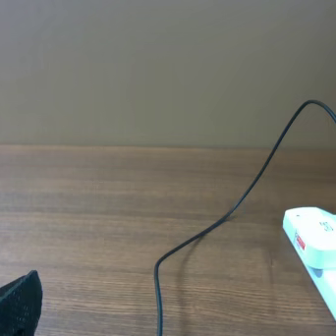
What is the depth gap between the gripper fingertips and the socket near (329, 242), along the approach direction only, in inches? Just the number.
6.8

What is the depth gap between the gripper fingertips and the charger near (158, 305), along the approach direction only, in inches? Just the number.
5.7

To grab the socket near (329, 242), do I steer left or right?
right

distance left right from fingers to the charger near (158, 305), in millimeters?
left by 35

